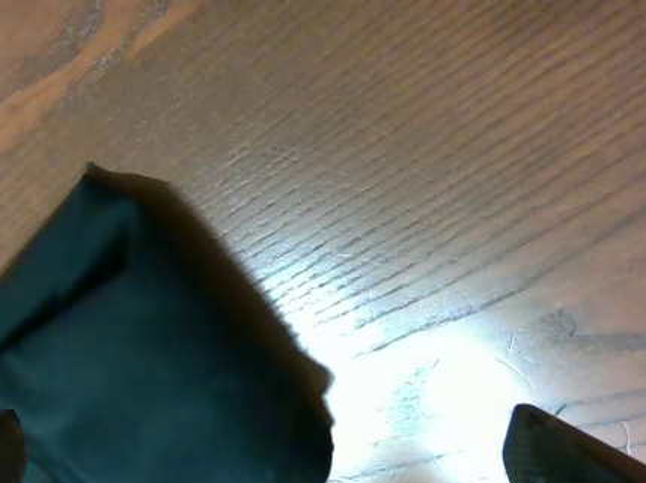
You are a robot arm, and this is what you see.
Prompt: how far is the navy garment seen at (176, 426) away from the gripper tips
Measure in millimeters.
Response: 145 millimeters

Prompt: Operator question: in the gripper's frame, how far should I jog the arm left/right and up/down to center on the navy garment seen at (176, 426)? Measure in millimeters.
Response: left: 40 millimeters / down: 92 millimeters

